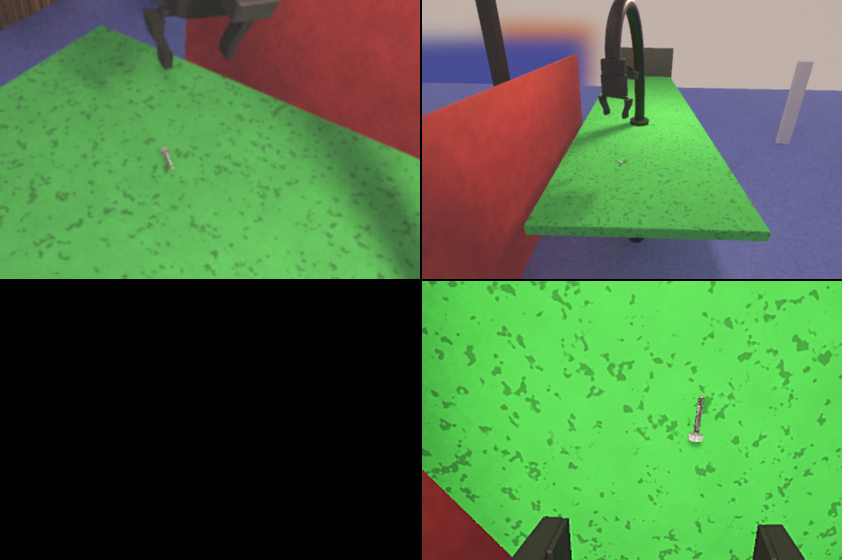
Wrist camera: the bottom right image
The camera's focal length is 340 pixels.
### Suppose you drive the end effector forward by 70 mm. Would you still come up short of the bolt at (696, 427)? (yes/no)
Yes.

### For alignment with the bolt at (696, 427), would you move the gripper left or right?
Right.

